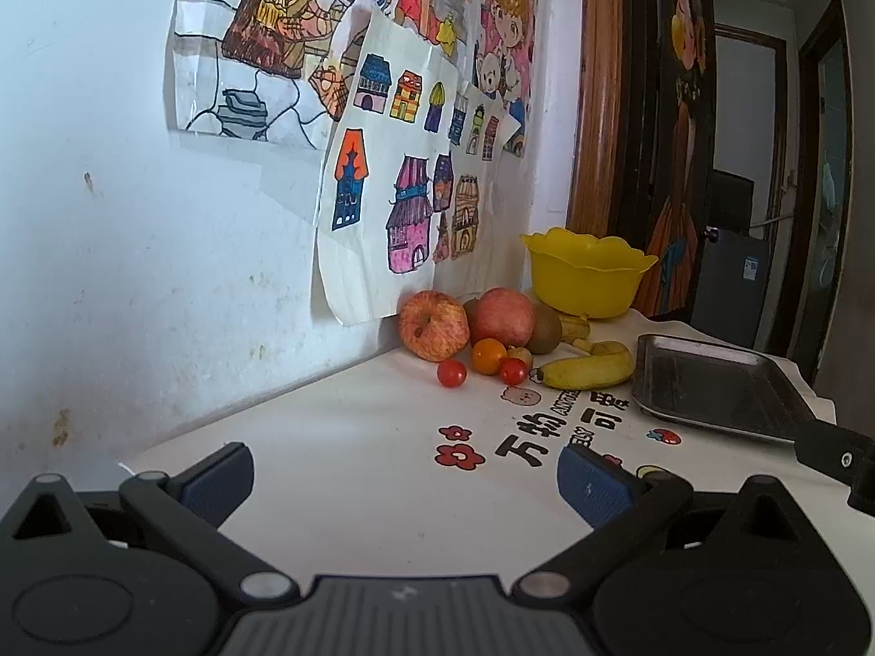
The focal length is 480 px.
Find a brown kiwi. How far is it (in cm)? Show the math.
Location: (546, 336)
Endpoints: (540, 354), (551, 308)
Size in the image = sqrt((551 - 540)**2 + (354 - 308)**2) = 47 px
Real size ~ 5.1 cm
Depth = focal length * real size / size in the image = 480 * 5.1 / 47 = 52.1 cm
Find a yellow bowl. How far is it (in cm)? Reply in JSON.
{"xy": [588, 276], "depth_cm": 62.1}
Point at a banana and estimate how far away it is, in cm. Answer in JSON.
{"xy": [610, 363], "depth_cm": 40.7}
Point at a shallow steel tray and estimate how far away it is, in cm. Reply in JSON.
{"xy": [684, 380], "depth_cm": 45.4}
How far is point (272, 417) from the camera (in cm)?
29.6
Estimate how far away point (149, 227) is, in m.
0.212
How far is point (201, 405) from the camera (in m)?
0.271
